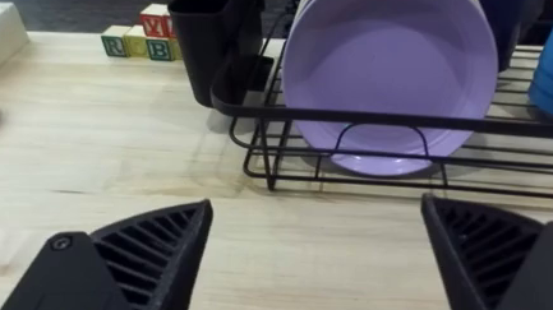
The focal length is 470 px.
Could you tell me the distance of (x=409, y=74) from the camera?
390 millimetres

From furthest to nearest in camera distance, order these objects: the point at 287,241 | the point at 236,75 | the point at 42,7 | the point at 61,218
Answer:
the point at 42,7 → the point at 236,75 → the point at 61,218 → the point at 287,241

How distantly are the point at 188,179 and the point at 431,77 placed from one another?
0.231 meters

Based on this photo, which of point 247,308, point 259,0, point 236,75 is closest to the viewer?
point 247,308

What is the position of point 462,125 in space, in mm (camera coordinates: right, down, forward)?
(132, -21, 323)

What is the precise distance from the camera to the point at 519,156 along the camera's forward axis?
0.430 metres

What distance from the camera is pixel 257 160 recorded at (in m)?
0.446

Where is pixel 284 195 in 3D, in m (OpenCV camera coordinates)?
(0.007, 0.036, 0.405)

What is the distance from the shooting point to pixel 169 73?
22.90 inches

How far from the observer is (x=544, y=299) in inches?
4.86

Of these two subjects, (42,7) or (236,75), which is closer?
(236,75)

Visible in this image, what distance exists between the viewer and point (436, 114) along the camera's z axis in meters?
0.396

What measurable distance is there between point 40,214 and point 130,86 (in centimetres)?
20.8

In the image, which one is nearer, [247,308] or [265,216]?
[247,308]

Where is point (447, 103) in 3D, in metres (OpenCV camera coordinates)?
(0.147, -0.044, 0.391)

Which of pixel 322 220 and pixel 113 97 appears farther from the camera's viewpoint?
pixel 113 97

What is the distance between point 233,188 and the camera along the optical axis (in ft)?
1.369

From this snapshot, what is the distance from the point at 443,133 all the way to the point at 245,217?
0.605 feet

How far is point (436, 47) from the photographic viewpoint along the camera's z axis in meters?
0.378

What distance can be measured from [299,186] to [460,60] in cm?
17.3

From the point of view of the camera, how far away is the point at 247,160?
1.375 feet

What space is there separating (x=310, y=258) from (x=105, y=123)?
28.0cm

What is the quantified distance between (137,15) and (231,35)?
2.764m
